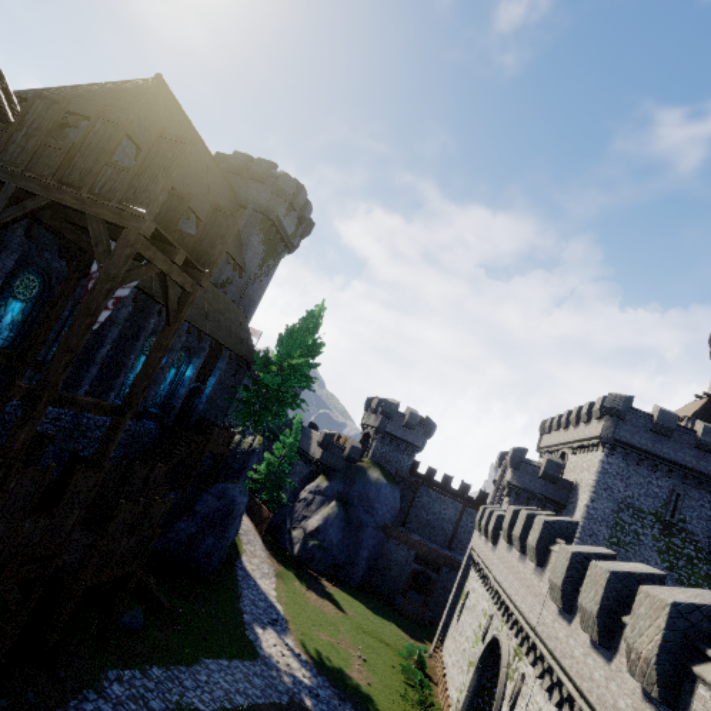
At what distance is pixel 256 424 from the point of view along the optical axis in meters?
30.2

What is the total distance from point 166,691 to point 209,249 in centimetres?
1508

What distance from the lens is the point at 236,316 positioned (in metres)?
32.3

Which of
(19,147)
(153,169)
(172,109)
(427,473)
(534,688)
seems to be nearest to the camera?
(153,169)

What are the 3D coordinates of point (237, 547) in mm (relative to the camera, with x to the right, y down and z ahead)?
(-9304, 14898, 35537)

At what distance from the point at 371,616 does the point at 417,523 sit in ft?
52.1

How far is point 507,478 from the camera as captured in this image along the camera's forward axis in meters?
44.6

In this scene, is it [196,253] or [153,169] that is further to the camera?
[196,253]

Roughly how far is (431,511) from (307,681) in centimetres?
3001

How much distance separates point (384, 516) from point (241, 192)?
3268 centimetres

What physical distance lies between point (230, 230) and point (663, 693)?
1417cm

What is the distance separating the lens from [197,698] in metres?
16.5

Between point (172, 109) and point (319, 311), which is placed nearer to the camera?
point (172, 109)

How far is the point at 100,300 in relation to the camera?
943 cm

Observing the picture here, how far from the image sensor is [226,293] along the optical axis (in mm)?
31436

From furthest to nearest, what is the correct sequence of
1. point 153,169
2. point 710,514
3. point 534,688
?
point 710,514 → point 534,688 → point 153,169

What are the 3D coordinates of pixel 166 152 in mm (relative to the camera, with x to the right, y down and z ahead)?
(-4397, -4710, 10109)

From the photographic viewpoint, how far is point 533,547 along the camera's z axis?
19.3 metres

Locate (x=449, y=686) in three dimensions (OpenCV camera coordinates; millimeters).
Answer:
(5440, 19688, 28487)

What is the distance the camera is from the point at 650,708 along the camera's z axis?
9.83m

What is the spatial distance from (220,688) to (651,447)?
33.7 metres

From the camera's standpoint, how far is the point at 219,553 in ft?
97.7

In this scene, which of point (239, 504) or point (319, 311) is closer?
point (239, 504)
